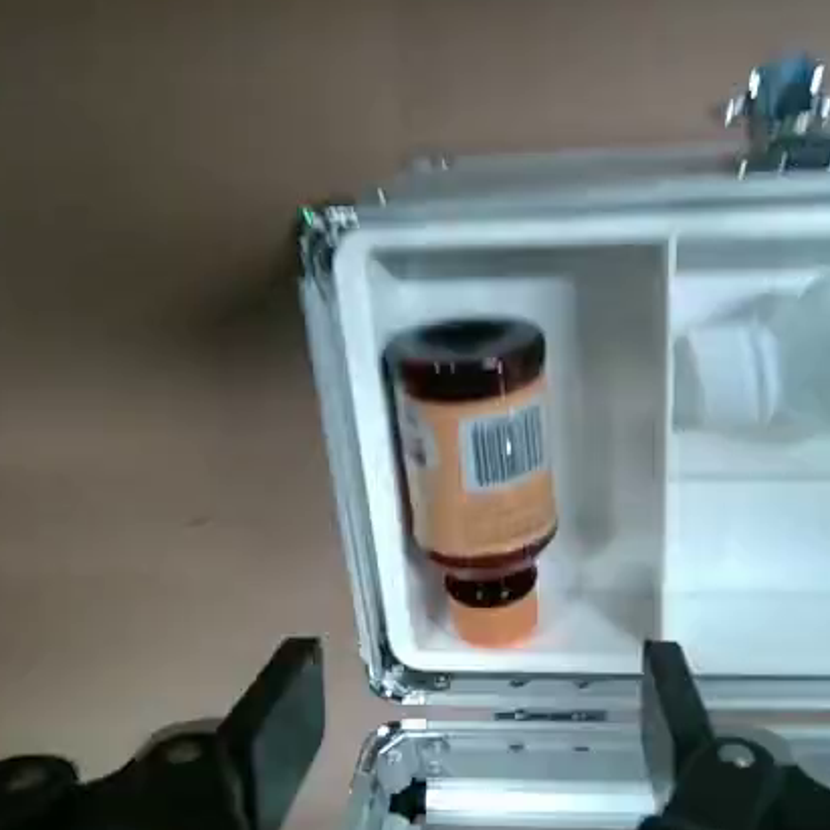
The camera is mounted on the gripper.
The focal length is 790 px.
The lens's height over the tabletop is 31.7 centimetres.
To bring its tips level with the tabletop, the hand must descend 19.4 centimetres.
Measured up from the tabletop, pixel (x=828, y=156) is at 10.4 centimetres.
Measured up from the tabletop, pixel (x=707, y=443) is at 11.3 centimetres.
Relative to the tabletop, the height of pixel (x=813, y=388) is 11.8 centimetres.
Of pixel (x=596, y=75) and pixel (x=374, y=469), pixel (x=596, y=75) is lower.
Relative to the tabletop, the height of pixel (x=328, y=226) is 11.5 centimetres.
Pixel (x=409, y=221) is 11.5 centimetres above the tabletop.
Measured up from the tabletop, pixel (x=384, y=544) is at 11.6 centimetres.
